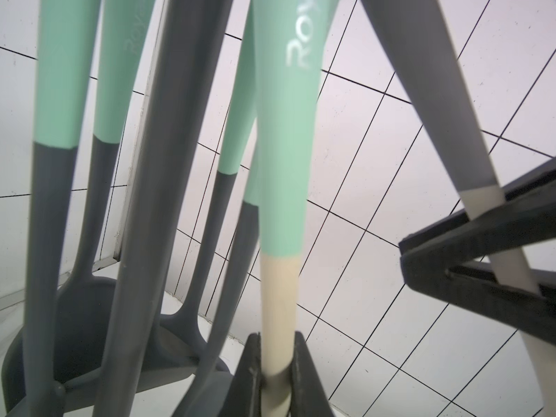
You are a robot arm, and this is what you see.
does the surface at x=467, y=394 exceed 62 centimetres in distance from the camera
no
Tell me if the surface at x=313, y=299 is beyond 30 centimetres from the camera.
yes
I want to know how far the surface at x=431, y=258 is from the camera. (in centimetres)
9.5 centimetres
